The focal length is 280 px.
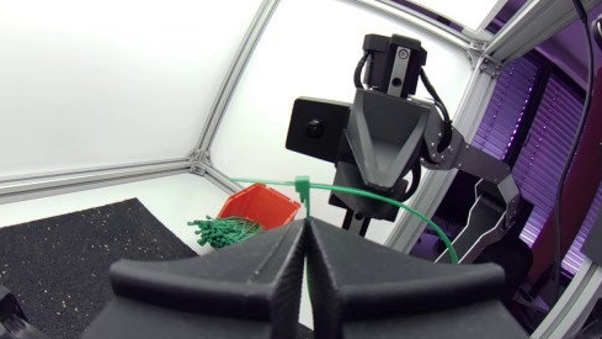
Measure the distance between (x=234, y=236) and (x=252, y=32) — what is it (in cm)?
66.4

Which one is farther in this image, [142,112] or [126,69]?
[142,112]

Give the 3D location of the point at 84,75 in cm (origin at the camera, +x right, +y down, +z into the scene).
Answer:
(-46.1, -18.6, 43.4)

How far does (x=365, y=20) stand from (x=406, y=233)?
0.661m

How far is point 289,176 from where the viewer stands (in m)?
0.897

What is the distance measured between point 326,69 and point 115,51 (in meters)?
0.603

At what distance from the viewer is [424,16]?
2.234ft

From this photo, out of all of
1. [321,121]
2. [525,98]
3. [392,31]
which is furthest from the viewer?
[525,98]

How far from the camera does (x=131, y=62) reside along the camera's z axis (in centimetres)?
53.4

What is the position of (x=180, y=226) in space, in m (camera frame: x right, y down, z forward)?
(-0.292, 0.141, 0.626)

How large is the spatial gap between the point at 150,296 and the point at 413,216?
0.802 metres

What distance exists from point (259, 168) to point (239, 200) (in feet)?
0.845

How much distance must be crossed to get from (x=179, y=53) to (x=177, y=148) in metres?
0.332

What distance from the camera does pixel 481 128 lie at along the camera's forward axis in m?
2.156

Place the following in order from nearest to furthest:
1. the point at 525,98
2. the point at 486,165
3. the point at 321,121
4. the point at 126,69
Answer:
1. the point at 321,121
2. the point at 486,165
3. the point at 126,69
4. the point at 525,98

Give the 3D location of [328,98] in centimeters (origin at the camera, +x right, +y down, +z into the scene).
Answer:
(8.3, -21.7, 82.9)

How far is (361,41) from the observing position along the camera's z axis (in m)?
0.775

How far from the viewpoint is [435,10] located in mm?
619

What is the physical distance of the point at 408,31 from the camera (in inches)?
28.67

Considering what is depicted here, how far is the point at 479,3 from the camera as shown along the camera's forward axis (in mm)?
468

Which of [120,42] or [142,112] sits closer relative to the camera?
[120,42]

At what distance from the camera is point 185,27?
62.3 centimetres
